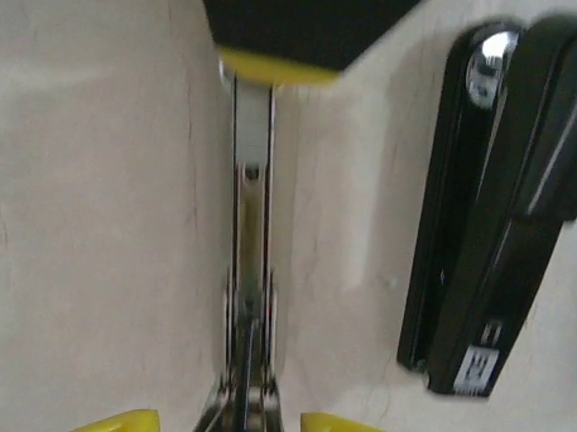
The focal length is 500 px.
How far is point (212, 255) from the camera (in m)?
0.214
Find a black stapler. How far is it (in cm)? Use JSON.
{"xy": [535, 95], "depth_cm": 15.2}
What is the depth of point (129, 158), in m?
0.202
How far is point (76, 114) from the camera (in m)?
0.197
